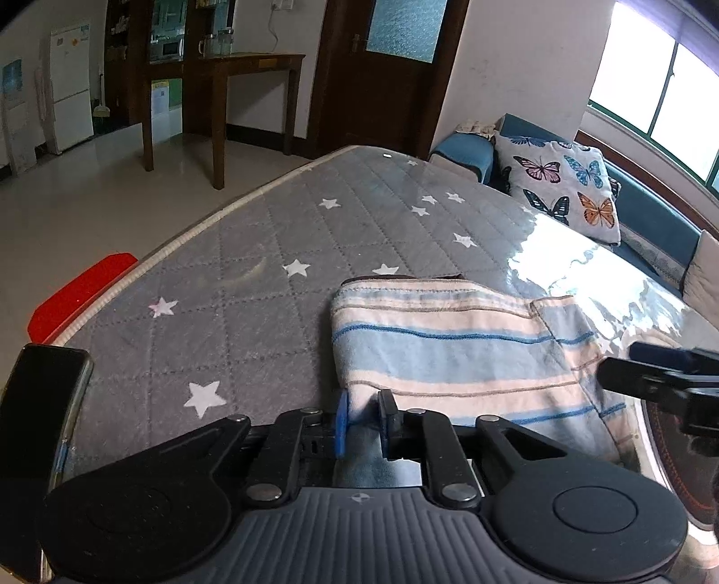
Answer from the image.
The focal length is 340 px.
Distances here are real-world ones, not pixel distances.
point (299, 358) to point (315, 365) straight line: 0.012 m
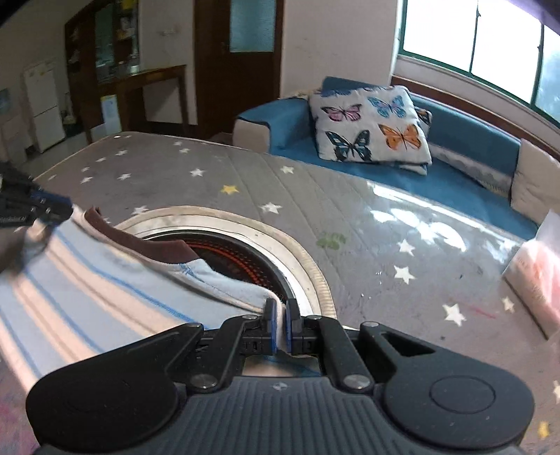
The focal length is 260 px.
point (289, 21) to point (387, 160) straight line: 1.262 m
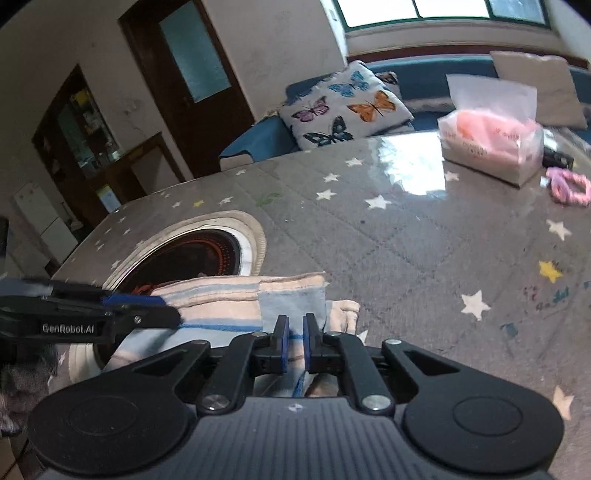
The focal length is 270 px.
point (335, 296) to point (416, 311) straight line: 0.064 m
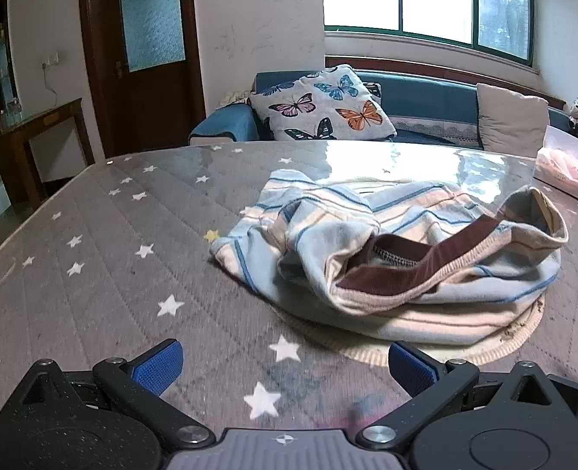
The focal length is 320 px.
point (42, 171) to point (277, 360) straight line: 2.962 m
